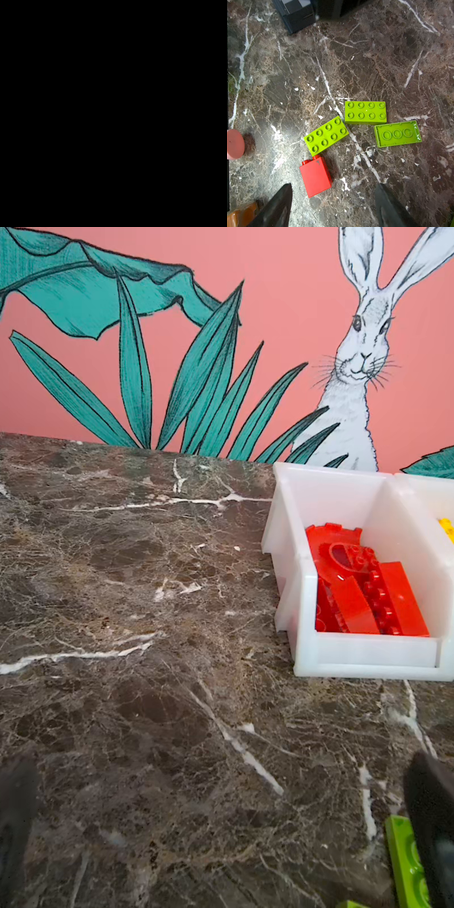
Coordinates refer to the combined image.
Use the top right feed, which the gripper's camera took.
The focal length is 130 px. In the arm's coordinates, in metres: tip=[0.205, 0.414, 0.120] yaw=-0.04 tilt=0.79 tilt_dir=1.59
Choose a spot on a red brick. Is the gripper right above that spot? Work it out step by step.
Red brick: at (315, 176)
Where the gripper would land: (335, 176)
Gap right in the image ≈ -0.025 m
Gap up in the image ≈ 0.003 m
Image right, in the arm's axes = (cos(yaw), sin(yaw)) = (cos(-0.04), sin(-0.04)) = (0.999, -0.040)
Image up, in the arm's axes = (-sin(yaw), cos(yaw)) = (0.040, 0.999)
Move = gap right · image right + gap up · image up = -0.025 · (0.999, -0.040) + 0.003 · (0.040, 0.999) = (-0.025, 0.004) m
Target = tip + move = (0.205, 0.414) + (-0.025, 0.004) = (0.180, 0.418) m
Distance to move = √((-0.025)² + 0.004²) = 0.025 m
Lined up (within 0.02 m)? 0.025 ≥ 0.02, so no
